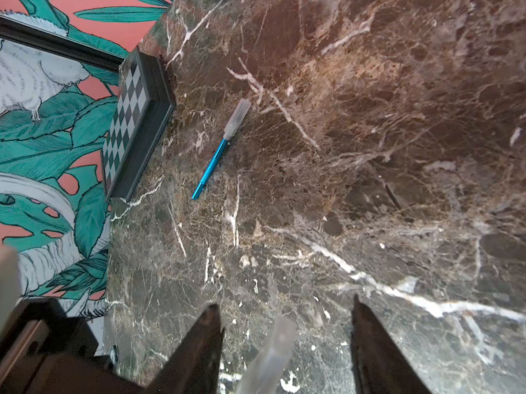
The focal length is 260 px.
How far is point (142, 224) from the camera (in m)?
0.464
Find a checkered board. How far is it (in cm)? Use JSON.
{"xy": [144, 100], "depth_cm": 39.4}
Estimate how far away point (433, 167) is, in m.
0.154
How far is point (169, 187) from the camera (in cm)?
40.0
